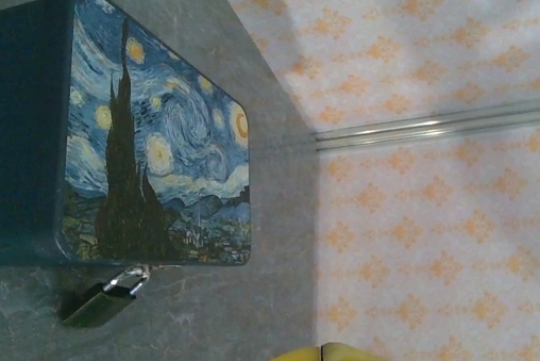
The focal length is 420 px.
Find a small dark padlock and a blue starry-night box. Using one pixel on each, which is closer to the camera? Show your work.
Small dark padlock: at (91, 309), depth ≈ 24.6 cm
Blue starry-night box: at (120, 149), depth ≈ 20.2 cm
Depths: 20.2 < 24.6
Closer to the camera: blue starry-night box
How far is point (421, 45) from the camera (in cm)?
61.8
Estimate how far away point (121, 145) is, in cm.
20.3
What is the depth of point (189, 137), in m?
0.259
